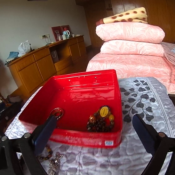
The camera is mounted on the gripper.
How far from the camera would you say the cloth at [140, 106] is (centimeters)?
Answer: 23.4
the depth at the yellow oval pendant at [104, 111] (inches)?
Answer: 9.1
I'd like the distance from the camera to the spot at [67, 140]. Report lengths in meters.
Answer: 0.170
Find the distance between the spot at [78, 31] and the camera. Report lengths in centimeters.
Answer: 311.0
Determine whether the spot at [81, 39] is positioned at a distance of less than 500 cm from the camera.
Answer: yes
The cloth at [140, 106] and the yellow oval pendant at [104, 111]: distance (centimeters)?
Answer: 10.6
